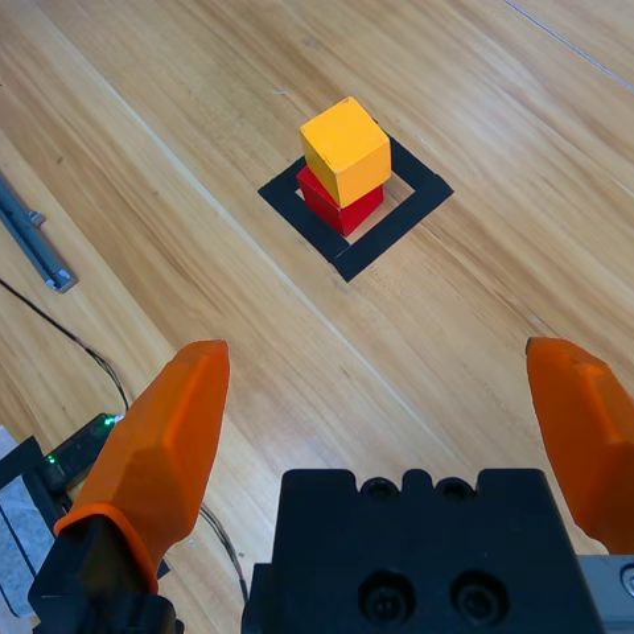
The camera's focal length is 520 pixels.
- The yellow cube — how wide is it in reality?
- Roughly 4.9 cm
